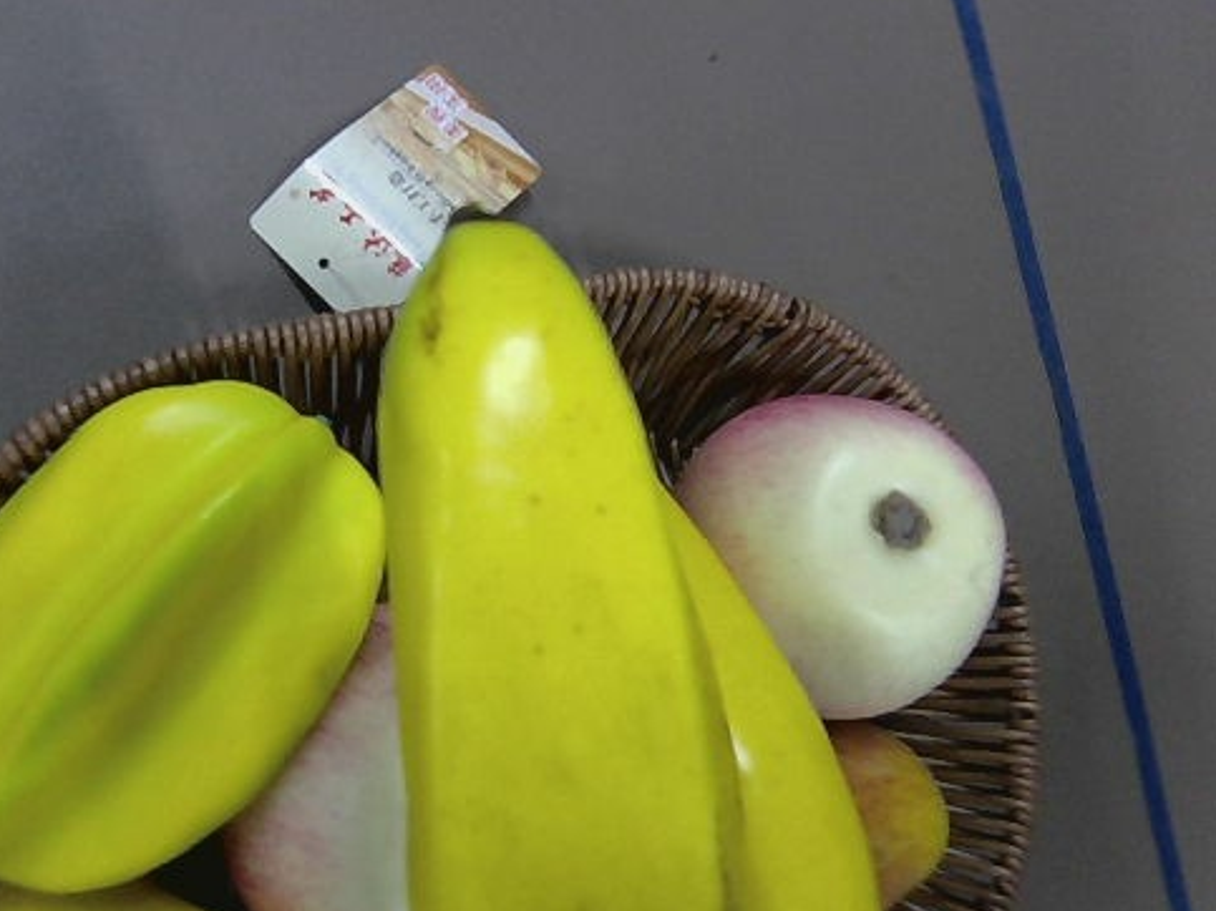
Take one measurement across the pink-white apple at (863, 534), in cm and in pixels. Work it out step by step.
Real size ≈ 7.7 cm
Edges: (774, 400), (953, 670)
Size in pixels = sqrt((953 - 774)^2 + (670 - 400)^2) = 324 px
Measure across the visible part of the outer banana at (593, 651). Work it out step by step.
Real size ≈ 3.8 cm
Edges: (399, 666), (703, 644)
Size in pixels = sqrt((703 - 399)^2 + (666 - 644)^2) = 305 px
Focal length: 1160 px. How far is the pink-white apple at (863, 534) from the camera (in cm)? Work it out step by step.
Distance = focal length * real size / size in pixels = 1160 * 7.7 / 324 = 27.6 cm
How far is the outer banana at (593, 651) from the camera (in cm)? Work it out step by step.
Distance = focal length * real size / size in pixels = 1160 * 3.8 / 305 = 14.5 cm
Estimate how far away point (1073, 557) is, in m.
0.404
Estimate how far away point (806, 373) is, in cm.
32.0
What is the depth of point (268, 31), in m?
0.300
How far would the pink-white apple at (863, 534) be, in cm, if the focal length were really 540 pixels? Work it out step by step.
Distance = focal length * real size / size in pixels = 540 * 7.7 / 324 = 12.8 cm
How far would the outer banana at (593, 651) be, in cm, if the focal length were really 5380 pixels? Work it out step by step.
Distance = focal length * real size / size in pixels = 5380 * 3.8 / 305 = 67.0 cm
